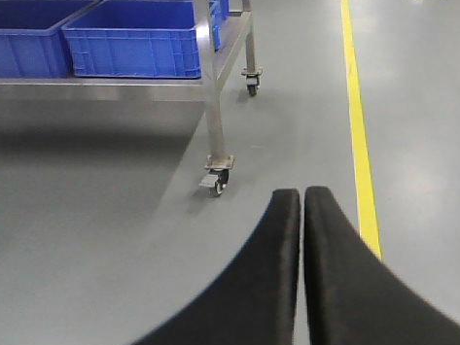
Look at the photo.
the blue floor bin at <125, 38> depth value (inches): 57.3
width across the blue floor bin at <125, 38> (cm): 39.8
